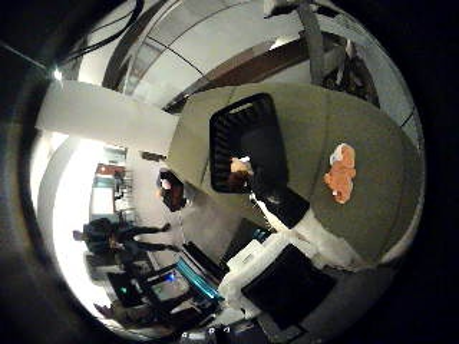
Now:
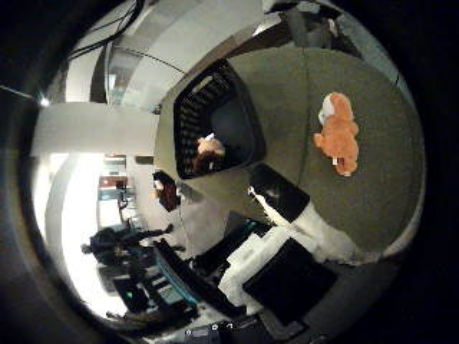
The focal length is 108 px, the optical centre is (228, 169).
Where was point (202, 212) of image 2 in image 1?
[204, 216]
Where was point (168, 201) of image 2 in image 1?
[174, 202]
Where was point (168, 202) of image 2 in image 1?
[173, 203]
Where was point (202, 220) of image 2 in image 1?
[203, 223]
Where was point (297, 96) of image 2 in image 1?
[316, 137]
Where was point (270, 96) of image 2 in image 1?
[295, 133]
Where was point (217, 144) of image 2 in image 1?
[248, 165]
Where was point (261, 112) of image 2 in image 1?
[287, 145]
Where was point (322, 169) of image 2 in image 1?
[324, 196]
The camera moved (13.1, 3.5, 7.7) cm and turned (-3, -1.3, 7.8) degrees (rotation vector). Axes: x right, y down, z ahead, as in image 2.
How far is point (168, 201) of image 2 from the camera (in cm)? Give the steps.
In image 1: (174, 202)
Lens distortion: too large to triangulate
Depth by eye ~ 108.5 cm
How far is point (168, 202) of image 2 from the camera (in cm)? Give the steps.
In image 1: (173, 203)
Lens distortion: too large to triangulate
Depth by eye ~ 109.0 cm
